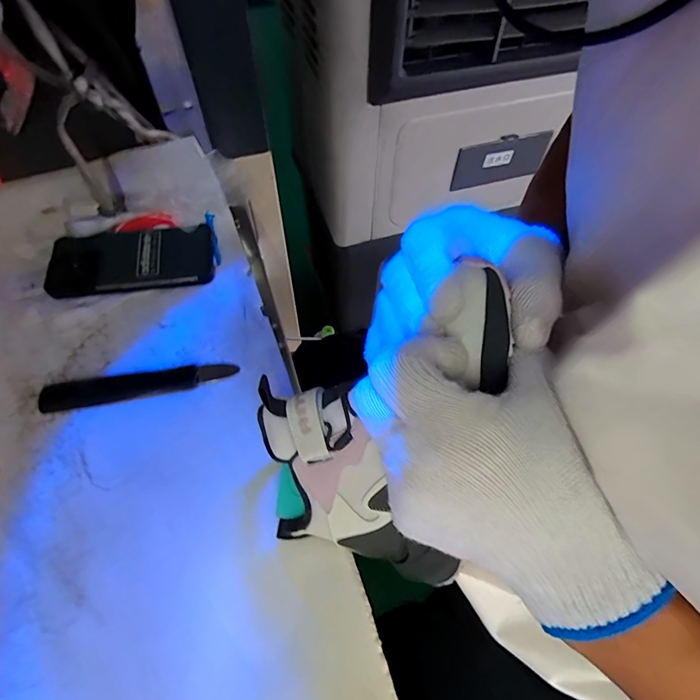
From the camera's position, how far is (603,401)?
168 millimetres

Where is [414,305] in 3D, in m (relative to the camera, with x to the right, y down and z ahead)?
(0.036, -0.025, 0.233)

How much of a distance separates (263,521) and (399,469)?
182 millimetres

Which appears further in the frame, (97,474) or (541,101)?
(541,101)

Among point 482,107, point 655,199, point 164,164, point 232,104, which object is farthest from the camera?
point 482,107

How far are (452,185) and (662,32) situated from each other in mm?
633

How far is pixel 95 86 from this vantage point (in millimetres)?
353

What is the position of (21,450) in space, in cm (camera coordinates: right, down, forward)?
(-27.7, 8.4, 35.1)

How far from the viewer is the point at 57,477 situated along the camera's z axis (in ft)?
1.120

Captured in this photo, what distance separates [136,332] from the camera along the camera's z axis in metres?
0.419

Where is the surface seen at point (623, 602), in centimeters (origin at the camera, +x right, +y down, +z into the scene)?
(11.0, 10.1, 16.7)

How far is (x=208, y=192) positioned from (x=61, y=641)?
41.7 centimetres

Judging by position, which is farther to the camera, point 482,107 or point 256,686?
point 482,107

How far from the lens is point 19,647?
278 mm

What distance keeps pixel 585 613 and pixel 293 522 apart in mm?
194

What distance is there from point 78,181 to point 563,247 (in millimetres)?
502

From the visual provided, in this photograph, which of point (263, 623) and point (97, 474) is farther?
point (97, 474)

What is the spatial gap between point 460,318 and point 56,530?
0.338 metres

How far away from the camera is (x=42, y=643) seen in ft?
0.917

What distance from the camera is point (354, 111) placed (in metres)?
0.639

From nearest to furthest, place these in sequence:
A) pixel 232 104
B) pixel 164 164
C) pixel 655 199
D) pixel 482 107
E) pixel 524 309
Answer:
pixel 655 199 → pixel 524 309 → pixel 164 164 → pixel 232 104 → pixel 482 107

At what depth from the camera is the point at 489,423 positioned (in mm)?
178

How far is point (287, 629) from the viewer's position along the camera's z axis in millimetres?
296
